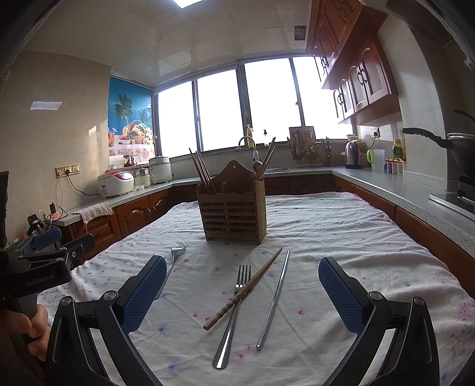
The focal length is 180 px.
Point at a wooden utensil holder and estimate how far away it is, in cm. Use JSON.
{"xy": [234, 213], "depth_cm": 40.2}
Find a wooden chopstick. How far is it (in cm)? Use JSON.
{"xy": [259, 274], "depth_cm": 28.0}
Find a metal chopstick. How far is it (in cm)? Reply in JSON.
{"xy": [261, 339], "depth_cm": 15.8}
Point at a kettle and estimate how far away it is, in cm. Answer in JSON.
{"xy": [352, 152], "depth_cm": 125.3}
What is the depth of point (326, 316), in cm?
17.0
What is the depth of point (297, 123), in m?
1.935
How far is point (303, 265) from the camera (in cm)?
28.9
